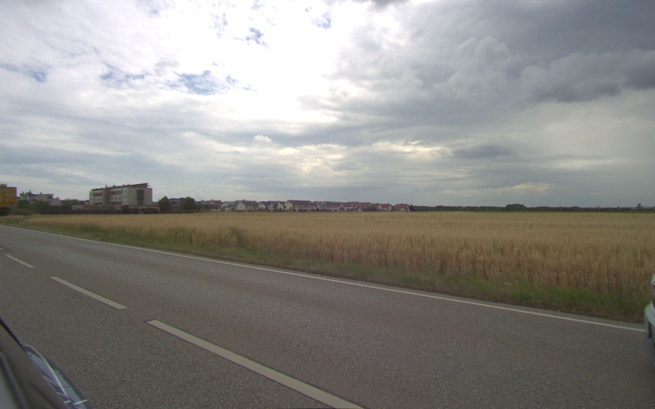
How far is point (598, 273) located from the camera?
250 inches

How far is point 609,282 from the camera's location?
604 centimetres

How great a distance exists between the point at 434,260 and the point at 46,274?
30.5ft

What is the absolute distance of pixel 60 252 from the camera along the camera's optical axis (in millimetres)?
12886

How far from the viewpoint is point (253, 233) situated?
1336 cm

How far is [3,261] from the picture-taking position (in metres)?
10.4

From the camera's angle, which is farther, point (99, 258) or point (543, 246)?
point (99, 258)

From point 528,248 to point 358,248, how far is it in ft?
13.8

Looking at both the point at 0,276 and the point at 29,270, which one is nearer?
the point at 0,276

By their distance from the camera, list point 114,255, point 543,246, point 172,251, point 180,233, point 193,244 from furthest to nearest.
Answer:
1. point 180,233
2. point 193,244
3. point 172,251
4. point 114,255
5. point 543,246

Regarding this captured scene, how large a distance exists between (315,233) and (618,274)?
8517 millimetres

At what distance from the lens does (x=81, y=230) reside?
1003 inches

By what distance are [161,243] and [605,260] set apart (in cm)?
1508

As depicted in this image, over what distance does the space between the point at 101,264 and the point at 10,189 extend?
7093 centimetres

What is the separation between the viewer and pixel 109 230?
21.6 meters

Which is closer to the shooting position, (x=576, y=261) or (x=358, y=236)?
(x=576, y=261)

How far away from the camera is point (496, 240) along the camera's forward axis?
8489 millimetres

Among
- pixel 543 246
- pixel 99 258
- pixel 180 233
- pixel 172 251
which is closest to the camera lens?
pixel 543 246

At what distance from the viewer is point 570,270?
256 inches

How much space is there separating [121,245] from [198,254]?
21.1 feet

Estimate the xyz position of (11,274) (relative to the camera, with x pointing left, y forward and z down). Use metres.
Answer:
(7.43, 8.13, 1.65)

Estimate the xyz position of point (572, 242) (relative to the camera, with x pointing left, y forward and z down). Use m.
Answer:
(-5.89, 8.01, 0.89)

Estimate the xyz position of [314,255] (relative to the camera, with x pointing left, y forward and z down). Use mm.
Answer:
(245, 10591, 1562)
